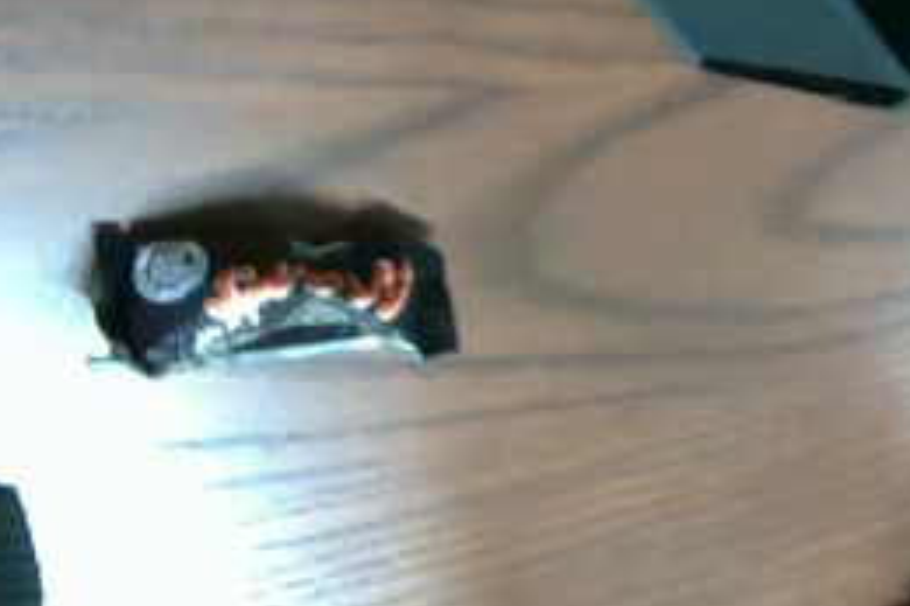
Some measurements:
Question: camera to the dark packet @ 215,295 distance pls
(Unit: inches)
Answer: 9.6

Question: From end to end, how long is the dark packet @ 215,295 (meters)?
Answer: 0.078

